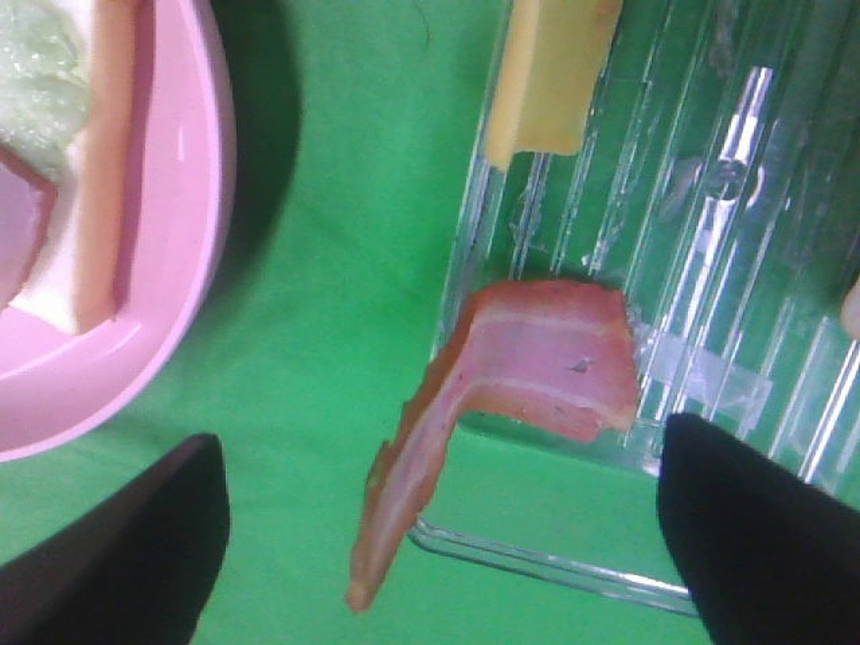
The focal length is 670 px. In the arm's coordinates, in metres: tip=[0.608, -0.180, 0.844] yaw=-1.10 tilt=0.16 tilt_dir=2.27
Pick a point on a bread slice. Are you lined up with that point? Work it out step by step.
Bread slice: pixel (67, 292)
Spot straight below the gripper: (440, 426)
Offset right in the image ≈ -0.115 m
Offset up in the image ≈ -0.001 m
Image right, in the arm's axes = (cos(yaw), sin(yaw)) = (cos(-1.10), sin(-1.10)) = (0.454, -0.891)
Image up, in the arm's axes = (-sin(yaw), cos(yaw)) = (0.891, 0.454)
Move = offset right * image right + offset up * image up = -0.115 * (0.454, -0.891) + (-0.001) * (0.891, 0.454) = (-0.053, 0.102) m
Goal = tip + move = (0.608, -0.180) + (-0.053, 0.102) = (0.555, -0.078) m
Length of the move = sqrt((-0.053)^2 + 0.102^2) = 0.115 m
Lined up (within 0.02 m)? 0.115 >= 0.02, so no
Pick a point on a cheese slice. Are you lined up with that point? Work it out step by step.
Cheese slice: pixel (554, 32)
Spot straight below the gripper: (440, 426)
Offset right in the image ≈ 0.017 m
Offset up in the image ≈ 0.072 m
Image right, in the arm's axes = (cos(yaw), sin(yaw)) = (cos(-1.10), sin(-1.10)) = (0.454, -0.891)
Image up, in the arm's axes = (-sin(yaw), cos(yaw)) = (0.891, 0.454)
Move = offset right * image right + offset up * image up = 0.017 * (0.454, -0.891) + 0.072 * (0.891, 0.454) = (0.072, 0.018) m
Goal = tip + move = (0.608, -0.180) + (0.072, 0.018) = (0.680, -0.162) m
Length of the move = sqrt(0.072^2 + 0.018^2) = 0.074 m
Lined up (within 0.02 m)? 0.074 >= 0.02, so no
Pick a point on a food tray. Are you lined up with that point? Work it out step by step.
Food tray: pixel (706, 200)
Spot straight below the gripper: (440, 426)
Offset right in the image ≈ 0.064 m
Offset up in the image ≈ 0.029 m
Image right, in the arm's axes = (cos(yaw), sin(yaw)) = (cos(-1.10), sin(-1.10)) = (0.454, -0.891)
Image up, in the arm's axes = (-sin(yaw), cos(yaw)) = (0.891, 0.454)
Move = offset right * image right + offset up * image up = 0.064 * (0.454, -0.891) + 0.029 * (0.891, 0.454) = (0.055, -0.044) m
Goal = tip + move = (0.608, -0.180) + (0.055, -0.044) = (0.663, -0.224) m
Length of the move = sqrt(0.055^2 + (-0.044)^2) = 0.070 m
Lined up (within 0.02 m)? 0.070 >= 0.02, so no
